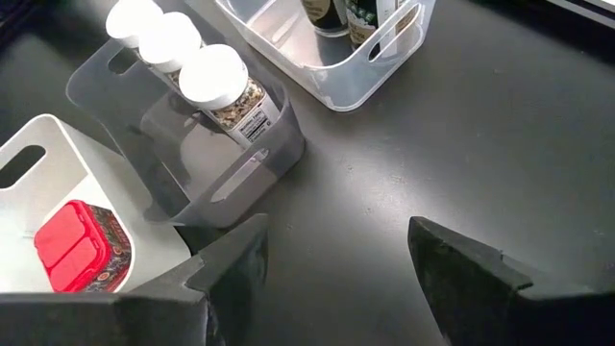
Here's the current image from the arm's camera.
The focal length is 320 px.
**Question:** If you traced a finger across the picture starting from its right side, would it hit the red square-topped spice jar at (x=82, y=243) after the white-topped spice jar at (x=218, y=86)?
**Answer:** yes

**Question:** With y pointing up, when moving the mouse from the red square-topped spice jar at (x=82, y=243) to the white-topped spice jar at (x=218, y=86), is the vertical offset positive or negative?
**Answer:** positive

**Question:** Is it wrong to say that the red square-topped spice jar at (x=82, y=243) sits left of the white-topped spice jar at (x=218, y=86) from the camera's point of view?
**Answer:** no

